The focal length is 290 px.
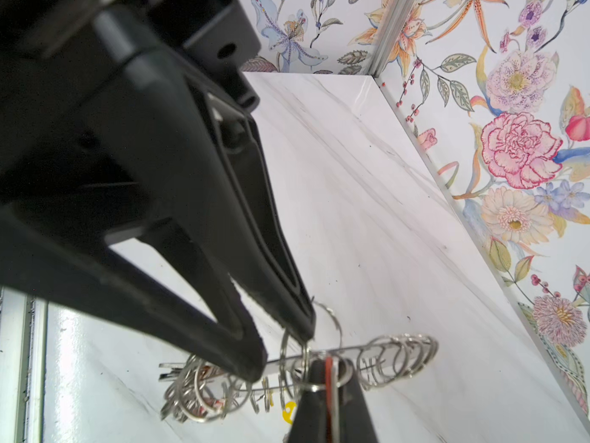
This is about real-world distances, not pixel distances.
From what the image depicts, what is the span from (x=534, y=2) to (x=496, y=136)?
21.9cm

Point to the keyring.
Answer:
(366, 352)

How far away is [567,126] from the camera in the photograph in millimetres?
430

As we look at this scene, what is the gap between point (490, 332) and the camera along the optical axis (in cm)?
48.4

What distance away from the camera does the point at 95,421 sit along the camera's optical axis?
344 mm

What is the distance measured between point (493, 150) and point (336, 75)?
432mm

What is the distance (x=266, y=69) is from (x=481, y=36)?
0.508 m

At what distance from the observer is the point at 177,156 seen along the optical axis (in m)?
0.067

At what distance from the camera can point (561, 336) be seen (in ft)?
1.615

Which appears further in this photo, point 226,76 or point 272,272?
point 226,76

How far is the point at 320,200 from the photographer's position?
54.4 cm

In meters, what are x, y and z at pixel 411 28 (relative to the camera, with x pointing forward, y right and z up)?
(0.693, 0.302, 0.468)

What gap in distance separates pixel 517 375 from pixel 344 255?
35.6cm

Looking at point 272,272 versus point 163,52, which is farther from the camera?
point 272,272

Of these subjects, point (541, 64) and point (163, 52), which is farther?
point (541, 64)

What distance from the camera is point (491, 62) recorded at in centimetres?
52.4

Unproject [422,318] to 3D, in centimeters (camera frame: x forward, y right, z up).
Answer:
(47.1, 21.9, -15.6)

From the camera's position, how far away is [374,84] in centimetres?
77.7
